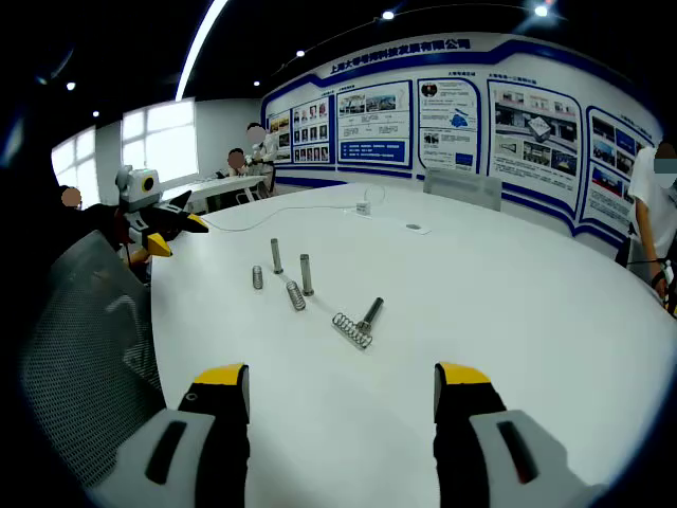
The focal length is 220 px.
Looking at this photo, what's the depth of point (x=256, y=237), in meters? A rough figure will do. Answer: 0.51 meters
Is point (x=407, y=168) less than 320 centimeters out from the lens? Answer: yes
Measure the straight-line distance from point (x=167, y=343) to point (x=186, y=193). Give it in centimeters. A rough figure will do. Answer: 63 centimeters
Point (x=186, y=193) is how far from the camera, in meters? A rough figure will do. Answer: 0.62 meters
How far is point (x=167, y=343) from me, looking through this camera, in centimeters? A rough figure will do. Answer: 20 centimeters
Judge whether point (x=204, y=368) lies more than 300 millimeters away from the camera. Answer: no
